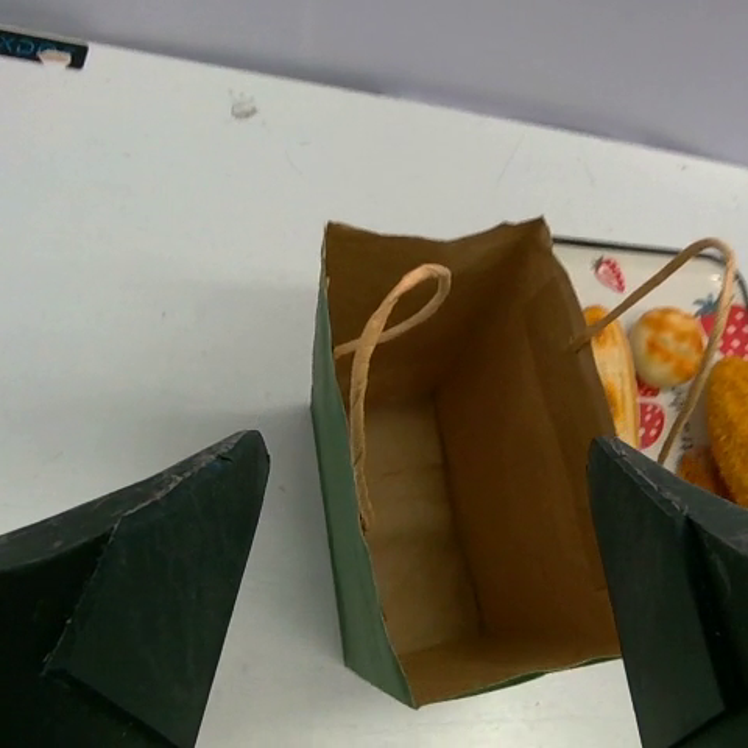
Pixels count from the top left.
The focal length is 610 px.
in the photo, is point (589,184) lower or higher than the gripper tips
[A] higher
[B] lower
[A]
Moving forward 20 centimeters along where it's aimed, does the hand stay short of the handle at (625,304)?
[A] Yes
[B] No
[B]
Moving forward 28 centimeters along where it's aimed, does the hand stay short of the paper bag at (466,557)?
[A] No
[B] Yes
[A]
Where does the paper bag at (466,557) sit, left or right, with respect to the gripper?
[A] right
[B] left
[A]
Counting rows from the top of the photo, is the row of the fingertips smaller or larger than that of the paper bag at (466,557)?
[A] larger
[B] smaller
[B]
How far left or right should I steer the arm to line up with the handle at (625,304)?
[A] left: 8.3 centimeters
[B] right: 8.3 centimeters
[B]
